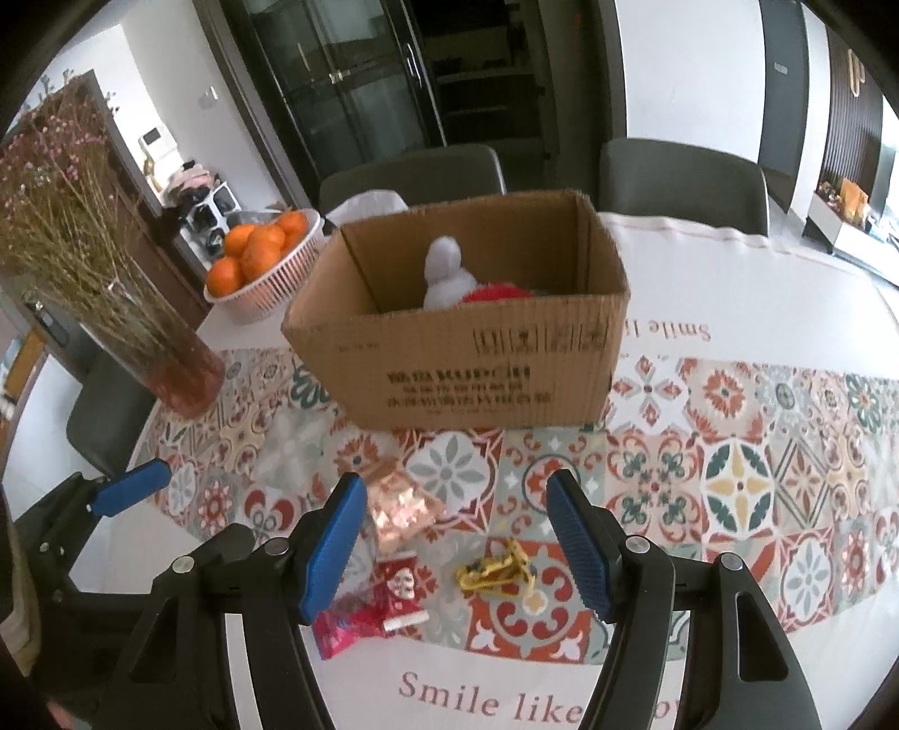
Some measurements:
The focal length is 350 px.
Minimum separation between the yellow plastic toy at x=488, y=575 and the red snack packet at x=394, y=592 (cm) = 3.2
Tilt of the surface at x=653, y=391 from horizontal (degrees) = 0
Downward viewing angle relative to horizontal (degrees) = 50
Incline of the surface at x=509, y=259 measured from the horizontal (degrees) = 86
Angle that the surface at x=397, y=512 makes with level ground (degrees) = 37
